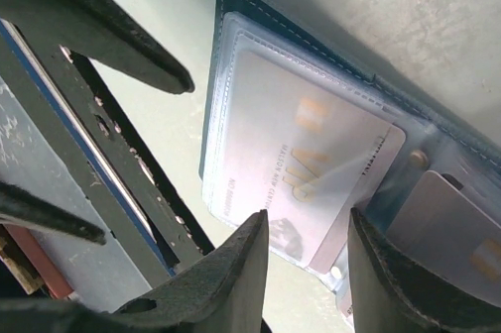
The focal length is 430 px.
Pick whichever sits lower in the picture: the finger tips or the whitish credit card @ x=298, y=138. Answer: the finger tips
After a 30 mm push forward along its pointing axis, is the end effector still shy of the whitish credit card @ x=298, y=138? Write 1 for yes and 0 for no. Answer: 0
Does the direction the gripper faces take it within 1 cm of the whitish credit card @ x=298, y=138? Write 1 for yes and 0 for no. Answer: 0
